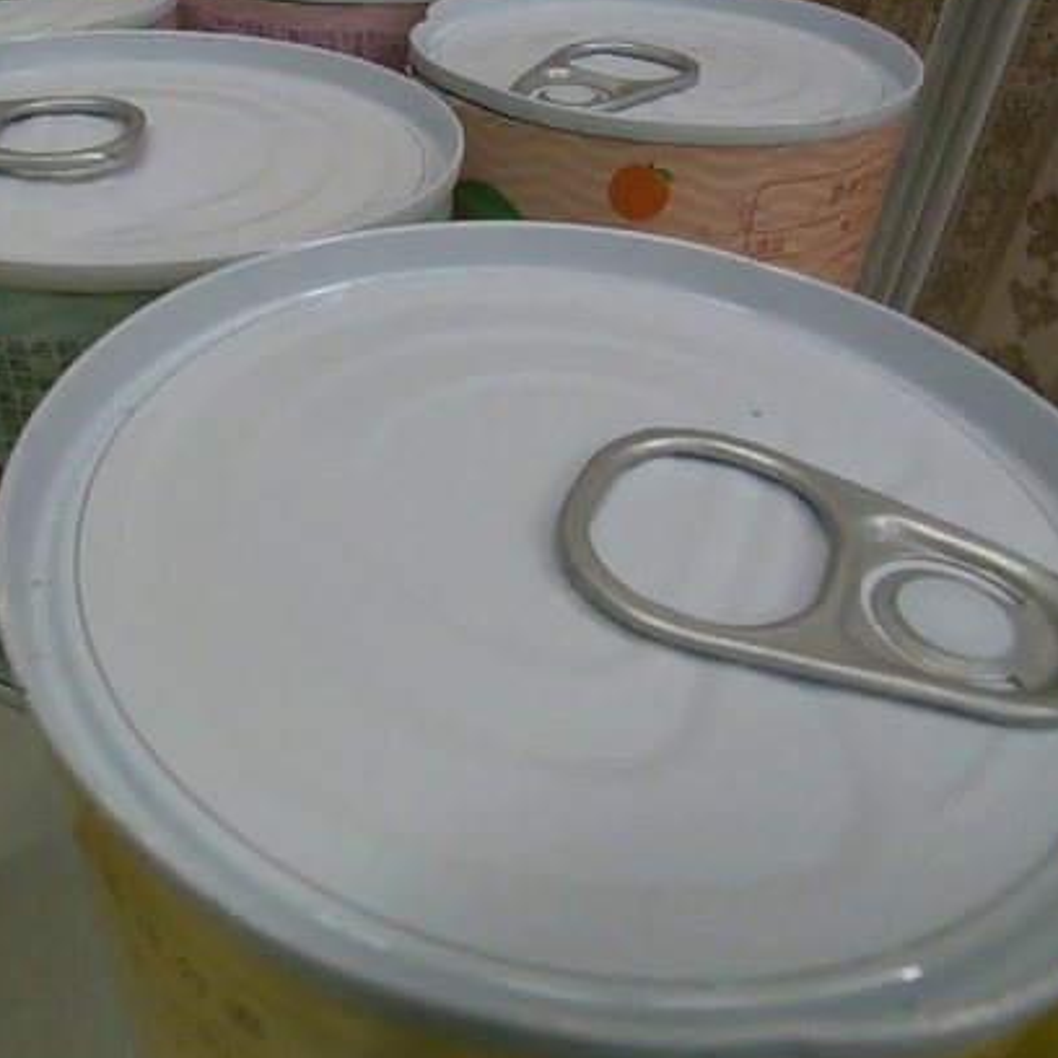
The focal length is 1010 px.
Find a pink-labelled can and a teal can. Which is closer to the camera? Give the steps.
Pink-labelled can: at (714, 115), depth ≈ 13.1 cm
Teal can: at (1, 198), depth ≈ 10.3 cm
Comparison: 10.3 < 13.1
Closer to the camera: teal can
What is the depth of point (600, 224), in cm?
13.2
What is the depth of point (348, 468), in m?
0.075
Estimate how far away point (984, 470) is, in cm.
7.7
